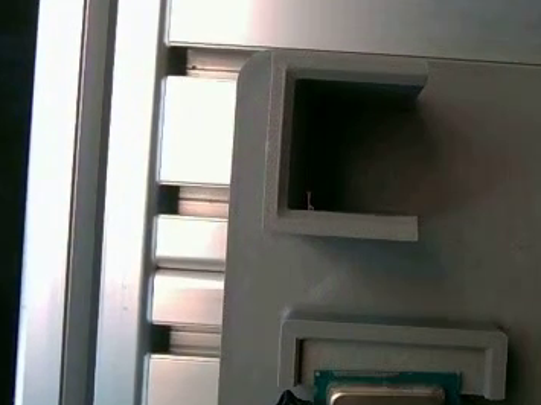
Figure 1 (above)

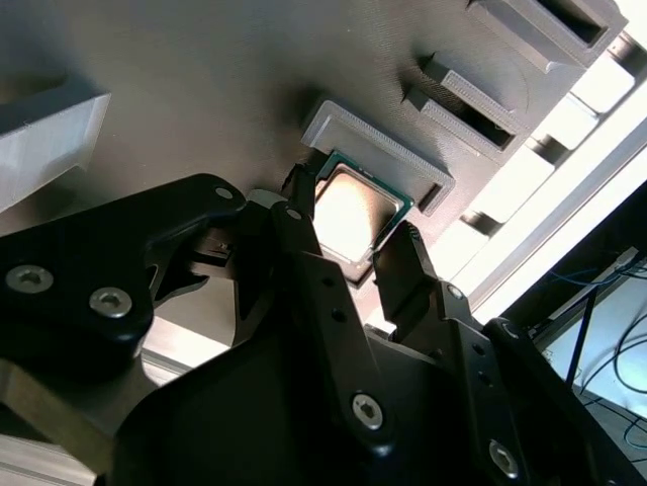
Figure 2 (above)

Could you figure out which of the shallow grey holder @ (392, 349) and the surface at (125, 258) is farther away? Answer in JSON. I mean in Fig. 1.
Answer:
{"answer": "surface at (125, 258)"}
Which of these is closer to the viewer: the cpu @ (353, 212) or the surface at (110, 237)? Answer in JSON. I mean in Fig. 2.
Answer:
{"answer": "surface at (110, 237)"}
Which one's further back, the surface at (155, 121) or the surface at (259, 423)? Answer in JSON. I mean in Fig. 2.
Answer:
{"answer": "surface at (155, 121)"}
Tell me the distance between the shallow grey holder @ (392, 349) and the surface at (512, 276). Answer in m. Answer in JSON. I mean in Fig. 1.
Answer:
{"answer_m": 0.039}
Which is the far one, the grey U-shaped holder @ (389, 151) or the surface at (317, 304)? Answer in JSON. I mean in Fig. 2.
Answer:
{"answer": "grey U-shaped holder @ (389, 151)"}
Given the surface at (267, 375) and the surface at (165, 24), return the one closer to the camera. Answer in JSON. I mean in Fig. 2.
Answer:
{"answer": "surface at (267, 375)"}
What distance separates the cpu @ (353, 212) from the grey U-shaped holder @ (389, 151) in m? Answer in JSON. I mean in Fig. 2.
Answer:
{"answer_m": 0.026}
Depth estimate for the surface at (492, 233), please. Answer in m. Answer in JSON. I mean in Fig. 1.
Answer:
{"answer_m": 0.159}
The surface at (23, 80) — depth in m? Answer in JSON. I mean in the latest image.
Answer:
{"answer_m": 0.142}
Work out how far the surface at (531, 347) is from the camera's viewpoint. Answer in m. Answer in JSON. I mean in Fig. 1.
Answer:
{"answer_m": 0.158}
